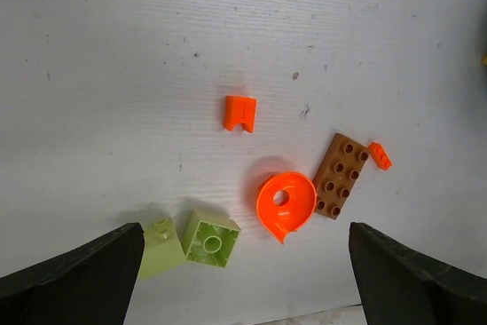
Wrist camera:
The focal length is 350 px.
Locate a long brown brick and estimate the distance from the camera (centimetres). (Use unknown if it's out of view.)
(342, 175), 27.2 centimetres
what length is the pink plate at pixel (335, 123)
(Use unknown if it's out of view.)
unknown
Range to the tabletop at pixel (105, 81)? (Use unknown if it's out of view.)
~20.4 centimetres
